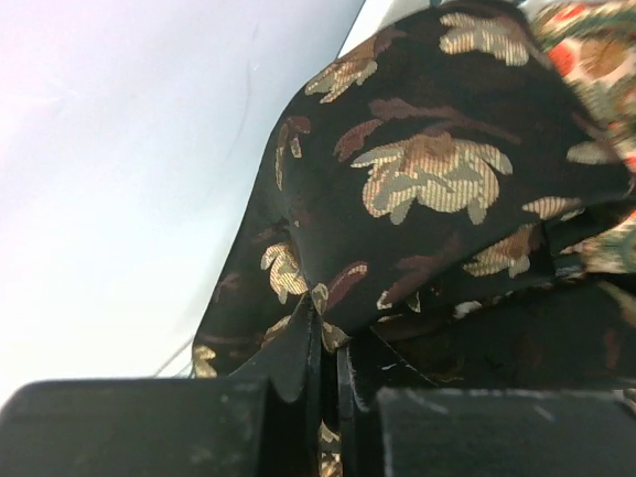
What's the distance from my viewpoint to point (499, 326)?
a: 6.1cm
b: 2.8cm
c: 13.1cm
c: 13.1cm
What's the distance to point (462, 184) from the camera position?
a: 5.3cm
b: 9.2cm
b: 9.2cm
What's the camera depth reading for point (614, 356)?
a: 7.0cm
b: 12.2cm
b: 12.2cm
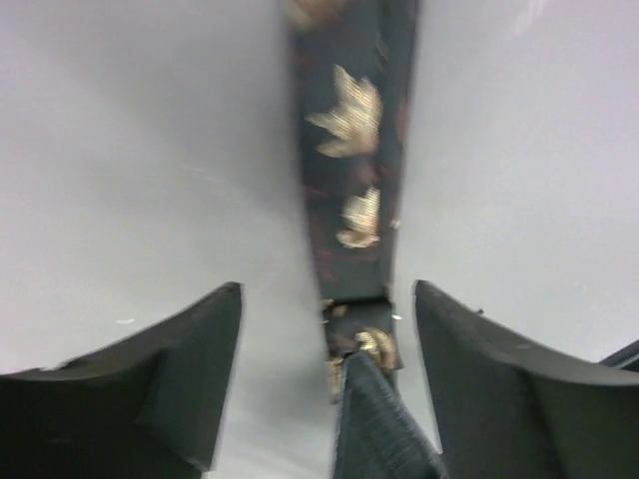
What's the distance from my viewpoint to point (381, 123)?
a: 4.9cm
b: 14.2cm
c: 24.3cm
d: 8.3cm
b: 14.2cm
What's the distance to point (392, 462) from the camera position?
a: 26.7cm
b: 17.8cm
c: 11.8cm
b: 17.8cm
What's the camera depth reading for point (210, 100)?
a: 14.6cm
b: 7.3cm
a: 14.6cm
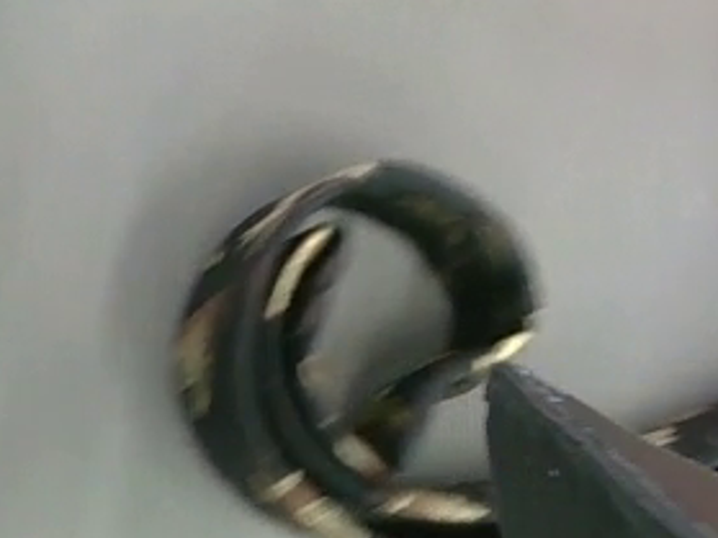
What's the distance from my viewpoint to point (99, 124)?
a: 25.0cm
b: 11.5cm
a: 25.0cm
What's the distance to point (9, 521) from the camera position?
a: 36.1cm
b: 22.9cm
b: 22.9cm
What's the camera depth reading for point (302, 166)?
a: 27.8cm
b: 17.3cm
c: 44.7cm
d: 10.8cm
a: 27.8cm
